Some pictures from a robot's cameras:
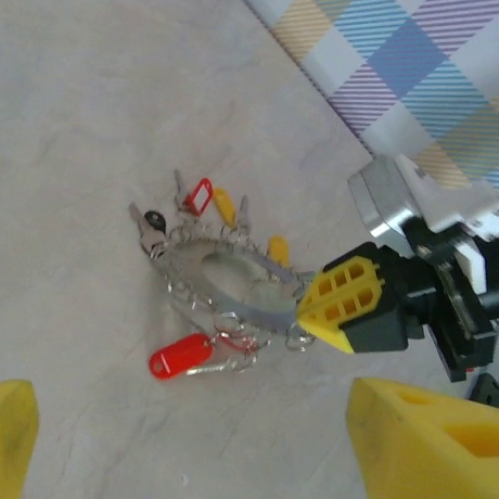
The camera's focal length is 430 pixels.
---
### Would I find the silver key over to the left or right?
left

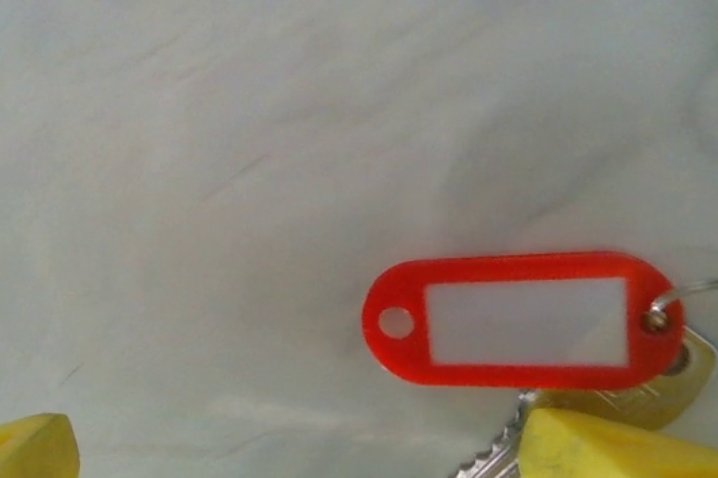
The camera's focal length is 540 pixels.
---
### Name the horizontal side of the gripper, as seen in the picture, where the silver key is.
right

